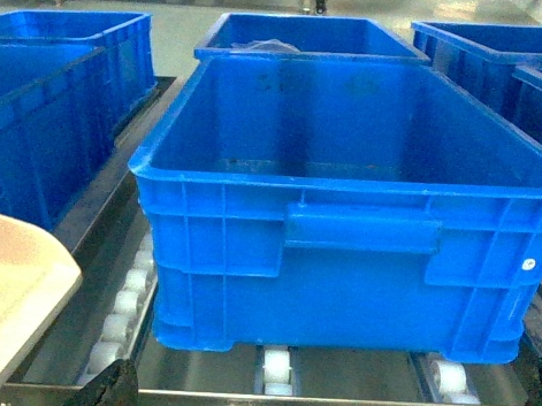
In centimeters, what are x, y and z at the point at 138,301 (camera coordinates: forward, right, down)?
(44.9, -13.2, 9.9)

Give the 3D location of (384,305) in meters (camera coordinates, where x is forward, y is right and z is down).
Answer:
(0.368, 0.092, 0.084)

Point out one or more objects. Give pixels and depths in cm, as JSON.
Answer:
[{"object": "big blue crate", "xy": [355, 198], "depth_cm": 31.0}, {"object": "white rollers", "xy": [274, 368], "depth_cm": 38.6}]

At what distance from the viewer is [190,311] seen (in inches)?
14.58

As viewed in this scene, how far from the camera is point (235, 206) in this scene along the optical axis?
31.7cm

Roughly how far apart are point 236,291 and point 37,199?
0.296 m

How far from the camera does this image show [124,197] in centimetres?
65.3

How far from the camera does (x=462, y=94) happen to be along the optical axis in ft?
1.874

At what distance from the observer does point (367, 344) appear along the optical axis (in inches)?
15.39

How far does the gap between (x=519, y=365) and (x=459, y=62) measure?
613 mm

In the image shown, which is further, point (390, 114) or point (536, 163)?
point (390, 114)

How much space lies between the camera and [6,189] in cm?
45.5

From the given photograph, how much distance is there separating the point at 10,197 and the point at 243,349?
0.932 ft

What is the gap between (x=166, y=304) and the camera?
36.9 centimetres

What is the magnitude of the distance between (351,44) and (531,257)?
0.820 m

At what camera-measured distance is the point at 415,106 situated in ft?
2.345

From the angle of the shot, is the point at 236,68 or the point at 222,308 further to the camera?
the point at 236,68

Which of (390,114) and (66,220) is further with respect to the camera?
(390,114)
